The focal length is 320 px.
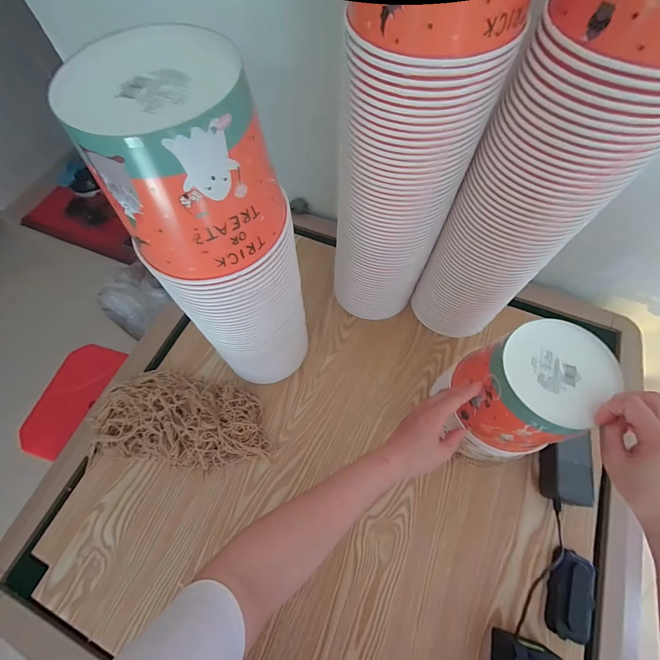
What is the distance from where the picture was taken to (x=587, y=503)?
486 millimetres

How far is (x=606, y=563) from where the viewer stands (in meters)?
0.504

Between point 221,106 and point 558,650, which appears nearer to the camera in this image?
point 221,106

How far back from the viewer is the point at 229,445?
1.733 ft

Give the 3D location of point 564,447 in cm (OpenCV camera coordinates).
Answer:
(36.4, 18.3, 51.7)

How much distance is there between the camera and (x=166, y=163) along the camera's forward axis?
0.235 meters

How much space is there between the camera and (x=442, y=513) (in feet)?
1.724

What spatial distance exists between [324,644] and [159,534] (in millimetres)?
300

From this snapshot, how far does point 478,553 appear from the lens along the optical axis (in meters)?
0.503

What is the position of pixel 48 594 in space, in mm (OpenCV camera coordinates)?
(-439, 411, 483)

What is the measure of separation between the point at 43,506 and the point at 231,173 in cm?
65.8

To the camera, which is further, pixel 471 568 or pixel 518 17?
pixel 471 568

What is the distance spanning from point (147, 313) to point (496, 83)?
0.952 metres

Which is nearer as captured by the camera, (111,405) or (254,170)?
(254,170)

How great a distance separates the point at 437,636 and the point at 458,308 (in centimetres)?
50.2

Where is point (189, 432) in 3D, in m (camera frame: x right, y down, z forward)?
(-0.231, 0.167, 0.521)

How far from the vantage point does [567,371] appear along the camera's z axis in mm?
386

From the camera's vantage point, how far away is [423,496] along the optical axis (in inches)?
21.11

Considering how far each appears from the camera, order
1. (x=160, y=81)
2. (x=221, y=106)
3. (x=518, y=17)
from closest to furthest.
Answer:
(x=221, y=106)
(x=160, y=81)
(x=518, y=17)

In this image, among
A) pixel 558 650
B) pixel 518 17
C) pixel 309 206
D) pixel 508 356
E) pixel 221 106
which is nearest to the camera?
pixel 221 106

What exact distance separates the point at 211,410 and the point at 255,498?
16.5cm

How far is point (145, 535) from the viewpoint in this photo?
51.3 cm

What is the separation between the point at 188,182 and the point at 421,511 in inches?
21.93
